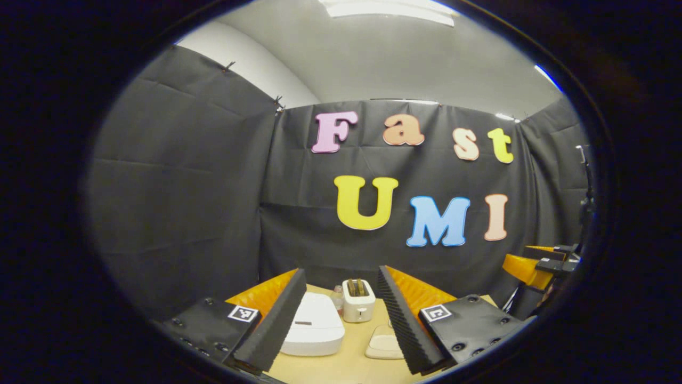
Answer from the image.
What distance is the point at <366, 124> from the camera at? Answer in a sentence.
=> The point at <366, 124> sits about 999 millimeters away.
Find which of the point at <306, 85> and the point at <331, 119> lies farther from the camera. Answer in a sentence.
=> It would be the point at <306, 85>.
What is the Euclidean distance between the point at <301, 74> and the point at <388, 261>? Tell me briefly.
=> Close to 3128 millimeters.
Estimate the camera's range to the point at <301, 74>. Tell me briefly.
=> Somewhere near 2103 millimeters.
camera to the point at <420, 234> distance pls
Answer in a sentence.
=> The depth is 852 millimeters.
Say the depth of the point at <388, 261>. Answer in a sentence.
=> The point at <388, 261> sits about 893 millimeters away.
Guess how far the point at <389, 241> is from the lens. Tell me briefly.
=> Depth: 895 millimeters.
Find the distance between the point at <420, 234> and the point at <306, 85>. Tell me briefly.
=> Somewhere around 3094 millimeters.
